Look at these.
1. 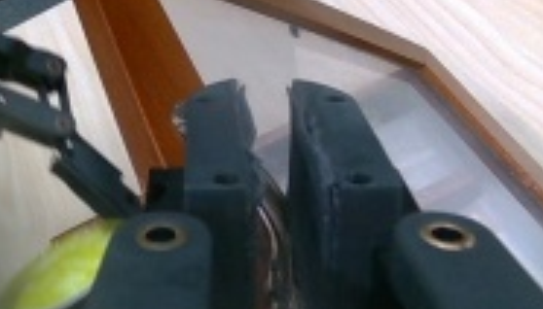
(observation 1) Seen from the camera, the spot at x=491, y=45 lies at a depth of 38 centimeters.
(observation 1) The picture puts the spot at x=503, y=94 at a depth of 36 centimeters.
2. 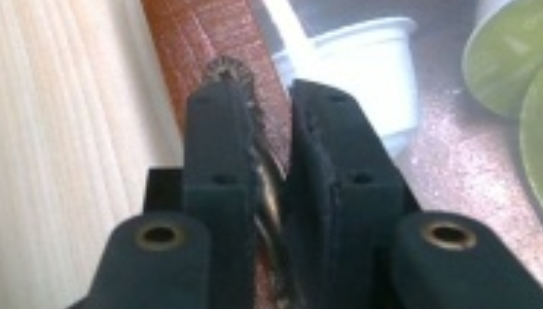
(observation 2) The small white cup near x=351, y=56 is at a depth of 16 centimeters.
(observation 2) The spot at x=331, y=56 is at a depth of 16 centimeters.
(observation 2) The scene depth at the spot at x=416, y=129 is 16 centimeters.
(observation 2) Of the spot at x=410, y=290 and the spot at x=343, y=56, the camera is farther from the spot at x=343, y=56.
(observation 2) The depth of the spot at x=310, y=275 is 9 centimeters.
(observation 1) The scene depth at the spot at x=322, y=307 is 9 centimeters.
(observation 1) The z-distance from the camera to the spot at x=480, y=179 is 29 centimeters.
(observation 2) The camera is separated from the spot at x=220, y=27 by 15 centimeters.
